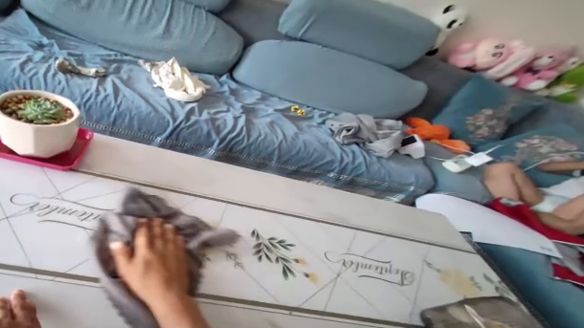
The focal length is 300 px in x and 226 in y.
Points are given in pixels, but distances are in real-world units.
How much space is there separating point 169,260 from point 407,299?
0.514m

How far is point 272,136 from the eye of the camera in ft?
3.739

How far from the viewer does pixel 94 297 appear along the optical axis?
1.007ft

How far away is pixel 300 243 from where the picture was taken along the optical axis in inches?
25.67

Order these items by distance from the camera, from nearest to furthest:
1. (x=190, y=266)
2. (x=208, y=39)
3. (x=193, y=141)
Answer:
(x=190, y=266) < (x=193, y=141) < (x=208, y=39)

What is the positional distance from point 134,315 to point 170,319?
5.9cm

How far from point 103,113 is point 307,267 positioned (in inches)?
31.05

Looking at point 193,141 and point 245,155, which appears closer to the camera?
point 193,141

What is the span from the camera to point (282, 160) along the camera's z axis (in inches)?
46.06

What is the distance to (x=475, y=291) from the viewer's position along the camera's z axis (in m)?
0.858

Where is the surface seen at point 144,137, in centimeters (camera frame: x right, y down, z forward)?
(-45.6, -13.3, 92.9)

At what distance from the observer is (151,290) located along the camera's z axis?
329 mm

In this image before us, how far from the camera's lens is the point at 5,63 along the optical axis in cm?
69.3

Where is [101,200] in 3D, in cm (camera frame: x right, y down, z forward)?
(-30.7, 7.4, 43.9)

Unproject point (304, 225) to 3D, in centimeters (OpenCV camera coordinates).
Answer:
(3.1, 17.6, 71.0)

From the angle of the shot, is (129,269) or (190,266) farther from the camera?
(190,266)

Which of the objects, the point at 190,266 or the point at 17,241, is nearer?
the point at 17,241

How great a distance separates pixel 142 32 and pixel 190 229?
1097 millimetres

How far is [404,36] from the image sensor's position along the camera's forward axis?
1619 mm

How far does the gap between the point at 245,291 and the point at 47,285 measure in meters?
0.305

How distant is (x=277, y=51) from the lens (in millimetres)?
1484

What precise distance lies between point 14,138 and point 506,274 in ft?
4.929

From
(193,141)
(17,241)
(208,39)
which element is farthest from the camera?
(208,39)
